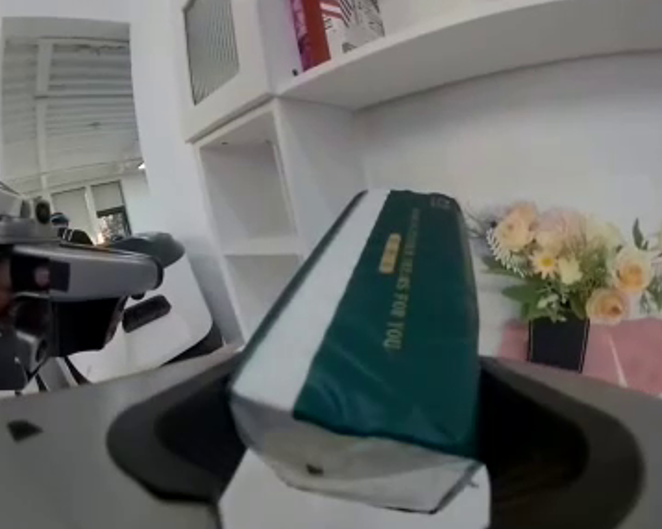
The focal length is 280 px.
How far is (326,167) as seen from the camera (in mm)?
498

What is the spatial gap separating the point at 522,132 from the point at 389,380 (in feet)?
1.701

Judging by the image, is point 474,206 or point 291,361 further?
point 474,206

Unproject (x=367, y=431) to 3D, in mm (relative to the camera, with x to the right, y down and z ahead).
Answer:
(9, 50, 77)

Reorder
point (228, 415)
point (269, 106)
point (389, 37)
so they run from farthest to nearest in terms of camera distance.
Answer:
point (269, 106) → point (389, 37) → point (228, 415)

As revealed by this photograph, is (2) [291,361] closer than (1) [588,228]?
Yes

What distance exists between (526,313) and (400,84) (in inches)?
16.66

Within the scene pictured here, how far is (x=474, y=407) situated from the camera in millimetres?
80

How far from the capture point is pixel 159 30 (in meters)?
0.931

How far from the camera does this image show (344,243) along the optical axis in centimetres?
13.4

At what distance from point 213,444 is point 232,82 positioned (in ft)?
1.696

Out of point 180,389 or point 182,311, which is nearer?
point 180,389

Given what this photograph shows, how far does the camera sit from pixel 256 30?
0.351 meters

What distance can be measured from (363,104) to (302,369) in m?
0.579

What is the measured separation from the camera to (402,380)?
8.8 centimetres

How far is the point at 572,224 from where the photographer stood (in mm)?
227

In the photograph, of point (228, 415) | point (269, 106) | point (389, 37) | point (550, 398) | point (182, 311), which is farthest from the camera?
point (182, 311)

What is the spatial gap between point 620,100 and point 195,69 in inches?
32.16

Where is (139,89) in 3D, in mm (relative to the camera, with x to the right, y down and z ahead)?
(-1080, -901, 1216)

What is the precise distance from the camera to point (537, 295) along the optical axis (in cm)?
28.2

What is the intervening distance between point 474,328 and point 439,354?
0.063ft

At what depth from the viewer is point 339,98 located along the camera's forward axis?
0.467m

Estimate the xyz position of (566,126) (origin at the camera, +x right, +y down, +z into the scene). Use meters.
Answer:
(0.403, -0.229, 0.341)
